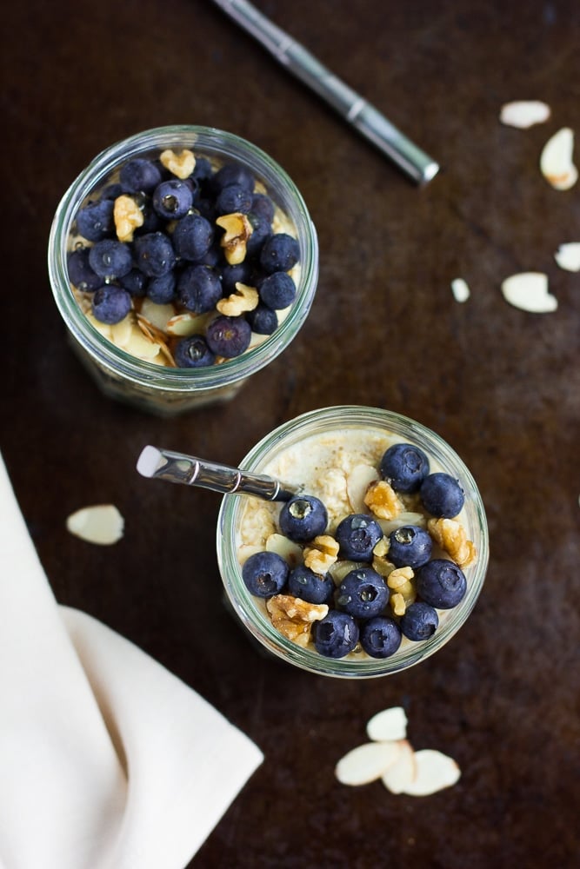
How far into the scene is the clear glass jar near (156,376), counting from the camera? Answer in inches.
17.6 in.
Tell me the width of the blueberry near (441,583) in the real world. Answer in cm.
1.7 cm.
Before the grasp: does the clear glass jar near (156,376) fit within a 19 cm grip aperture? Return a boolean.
True
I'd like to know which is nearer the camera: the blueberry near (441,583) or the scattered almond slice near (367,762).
The blueberry.
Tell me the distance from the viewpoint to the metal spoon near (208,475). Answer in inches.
16.7 in.
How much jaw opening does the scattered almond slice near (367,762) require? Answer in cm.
1.4 cm.
